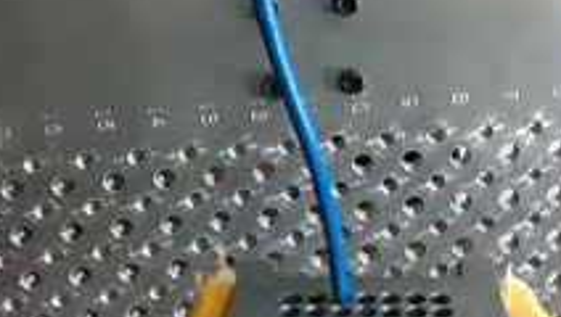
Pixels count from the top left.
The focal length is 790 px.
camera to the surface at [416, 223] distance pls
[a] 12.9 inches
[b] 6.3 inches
a
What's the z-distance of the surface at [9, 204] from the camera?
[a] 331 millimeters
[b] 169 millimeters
a
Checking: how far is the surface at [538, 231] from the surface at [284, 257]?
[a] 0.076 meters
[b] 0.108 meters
b
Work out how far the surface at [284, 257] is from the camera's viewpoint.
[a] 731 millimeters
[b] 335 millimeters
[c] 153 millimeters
b
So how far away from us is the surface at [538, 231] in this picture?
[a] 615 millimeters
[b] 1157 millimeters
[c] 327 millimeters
c
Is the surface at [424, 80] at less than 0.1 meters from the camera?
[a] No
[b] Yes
a
